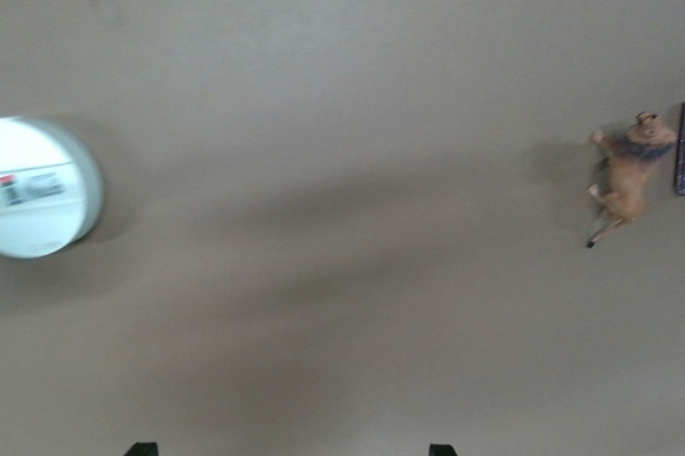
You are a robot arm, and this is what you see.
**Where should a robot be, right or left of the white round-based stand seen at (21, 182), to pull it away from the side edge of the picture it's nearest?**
right

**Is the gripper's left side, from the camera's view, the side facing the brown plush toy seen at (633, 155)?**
no

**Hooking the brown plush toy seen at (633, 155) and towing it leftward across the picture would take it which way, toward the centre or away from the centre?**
toward the centre

